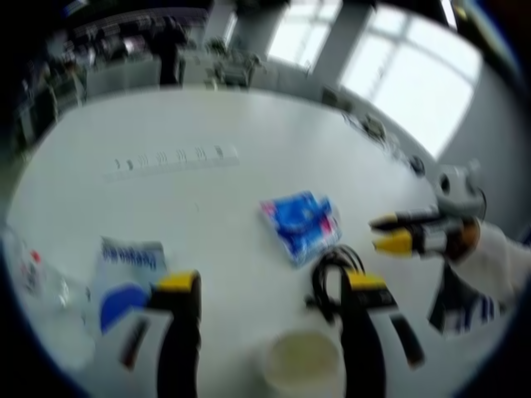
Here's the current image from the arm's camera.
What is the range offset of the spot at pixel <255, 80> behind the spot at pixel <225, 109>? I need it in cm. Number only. 208.0
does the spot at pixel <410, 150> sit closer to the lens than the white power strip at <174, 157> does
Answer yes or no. no
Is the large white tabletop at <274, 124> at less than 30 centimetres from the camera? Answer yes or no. no
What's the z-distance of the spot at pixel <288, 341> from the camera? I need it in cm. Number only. 10.6
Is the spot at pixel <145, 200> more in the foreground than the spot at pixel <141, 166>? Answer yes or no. yes
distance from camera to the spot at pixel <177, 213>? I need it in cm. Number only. 23.6
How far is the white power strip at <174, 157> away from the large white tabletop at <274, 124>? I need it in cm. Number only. 36.3
